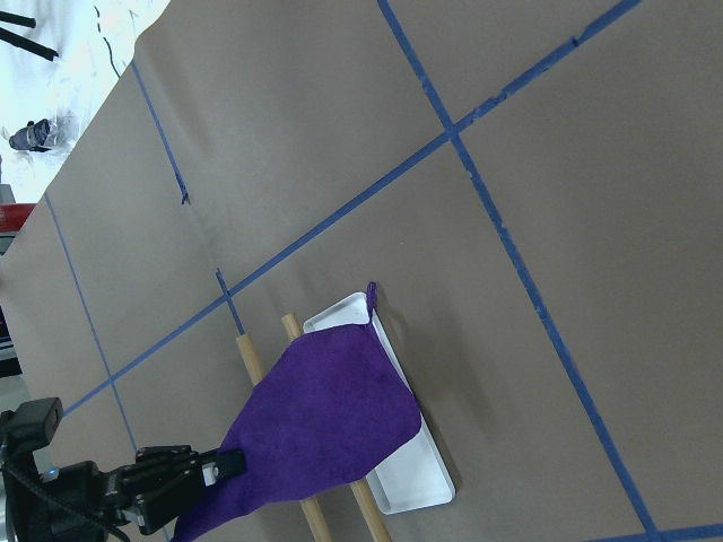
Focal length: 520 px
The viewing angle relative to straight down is 38 degrees.
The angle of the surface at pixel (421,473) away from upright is 90 degrees.
